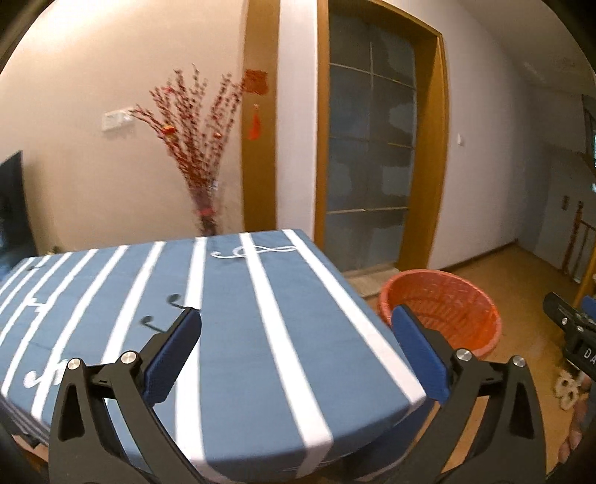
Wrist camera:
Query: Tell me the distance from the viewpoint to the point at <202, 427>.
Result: 17.4 cm
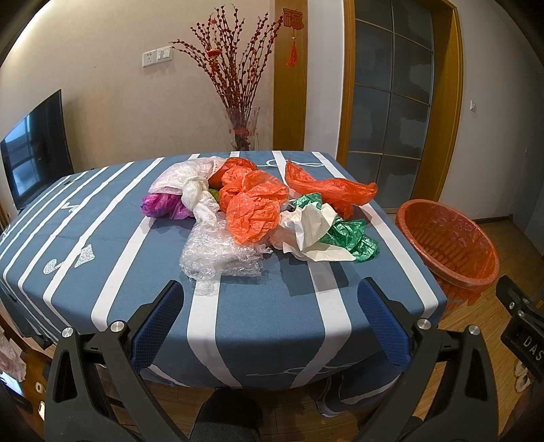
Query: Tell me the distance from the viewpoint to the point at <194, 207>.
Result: 27.2 cm
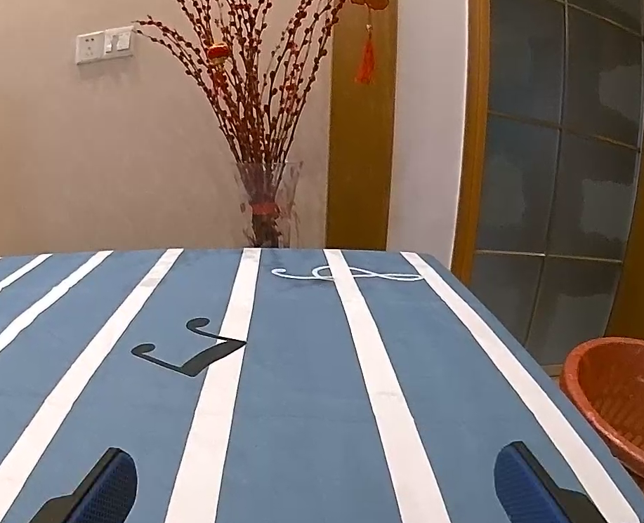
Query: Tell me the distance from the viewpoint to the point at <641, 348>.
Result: 43.8 cm
